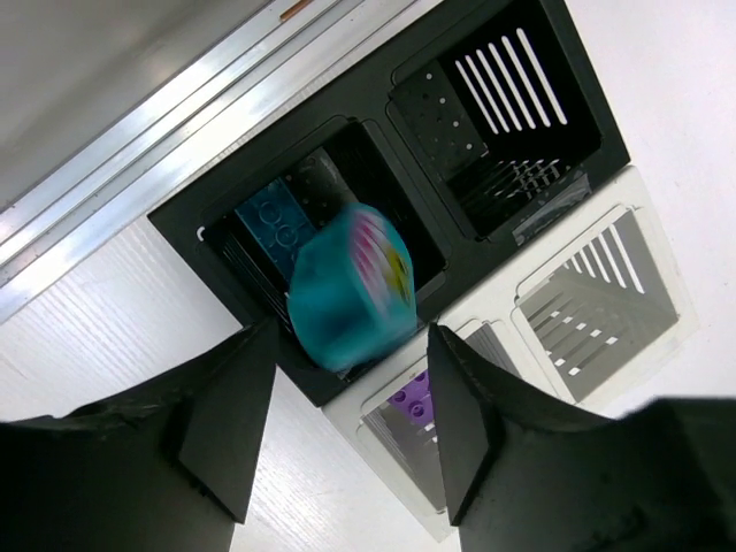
If the purple brick at (413,397) were nudged slightly rightward in the image, would it get farther sideways from the teal brick at (274,225)?
yes
A mislabeled point sits on the teal brick at (274,225) although it was supposed to mark the purple brick at (413,397). Is the mistake an offset to the right or left?
left
To set a sponge in the same half of the image as the part of the adjoining white container at (644,266), should the robot put it in the left or right half?
right
A puck slides from the adjoining white container at (644,266) horizontally toward the right border of the image. Will it go over the image's central vertical line?
no
